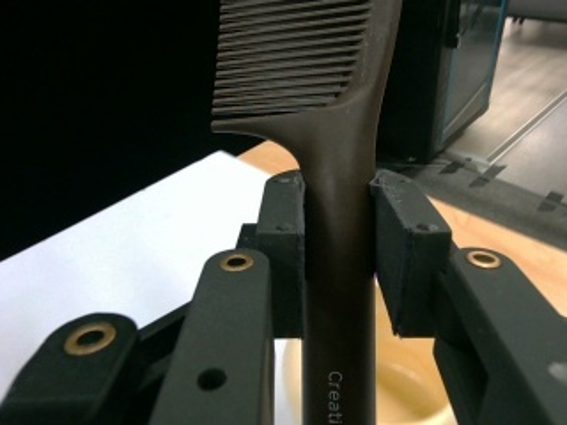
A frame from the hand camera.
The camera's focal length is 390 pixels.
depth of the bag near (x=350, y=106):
no bag visible
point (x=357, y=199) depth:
9 cm
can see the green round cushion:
false
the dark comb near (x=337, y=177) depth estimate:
9 cm
